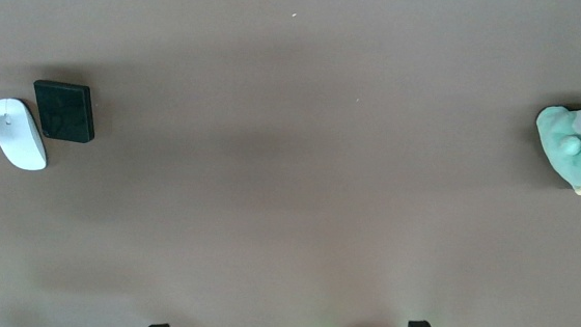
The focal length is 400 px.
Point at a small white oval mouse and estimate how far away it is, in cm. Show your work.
Location: (14, 124)
Endpoints: (1, 98), (33, 169)
Size in the image = √((33 − 1)² + (169 − 98)²) = 78 px
True size ≈ 11.2 cm
Distance from the camera = focal length × true size / size in the image = 400 × 11.2 / 78 = 57.4 cm
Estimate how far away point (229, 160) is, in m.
0.604
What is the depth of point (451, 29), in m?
0.499
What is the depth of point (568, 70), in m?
0.508
